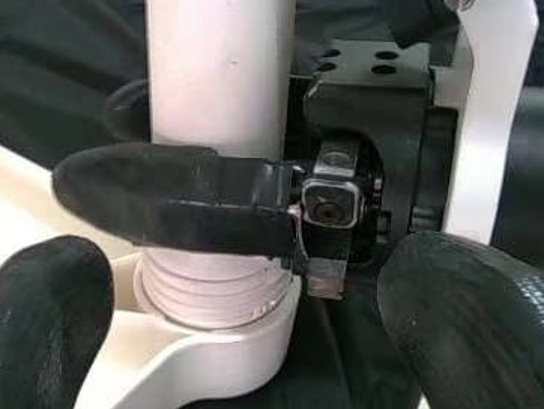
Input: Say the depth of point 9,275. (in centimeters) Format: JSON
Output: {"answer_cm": 7.5}
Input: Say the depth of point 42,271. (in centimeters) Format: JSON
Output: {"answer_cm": 7.7}
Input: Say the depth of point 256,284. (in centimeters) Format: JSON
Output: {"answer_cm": 18.2}
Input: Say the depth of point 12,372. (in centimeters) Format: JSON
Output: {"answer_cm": 6.0}
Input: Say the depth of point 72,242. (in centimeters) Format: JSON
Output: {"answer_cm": 9.2}
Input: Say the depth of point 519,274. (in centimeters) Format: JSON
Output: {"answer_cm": 7.8}
